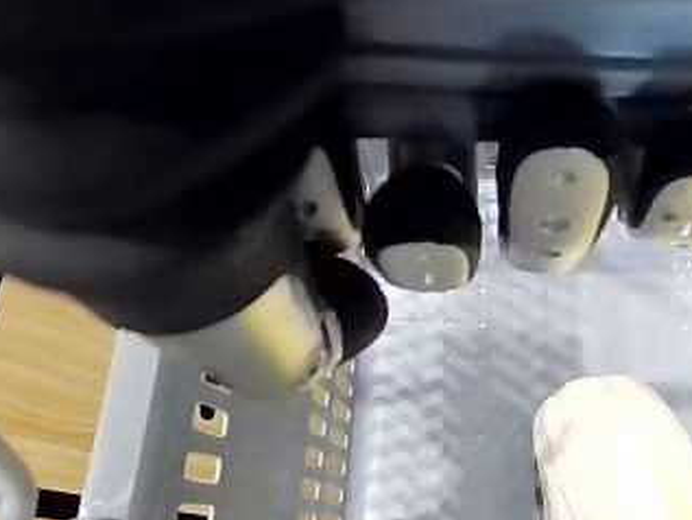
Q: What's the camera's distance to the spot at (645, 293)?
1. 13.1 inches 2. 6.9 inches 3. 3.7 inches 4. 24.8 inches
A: 1
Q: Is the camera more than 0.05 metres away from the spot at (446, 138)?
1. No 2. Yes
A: 2
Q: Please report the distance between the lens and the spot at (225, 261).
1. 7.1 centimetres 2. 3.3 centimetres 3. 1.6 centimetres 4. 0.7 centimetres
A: 1
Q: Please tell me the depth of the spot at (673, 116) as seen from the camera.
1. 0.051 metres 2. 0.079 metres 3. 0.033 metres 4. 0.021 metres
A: 2
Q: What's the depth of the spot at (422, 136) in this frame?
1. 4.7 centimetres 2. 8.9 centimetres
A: 2
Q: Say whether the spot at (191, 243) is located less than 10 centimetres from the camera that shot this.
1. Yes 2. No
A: 1
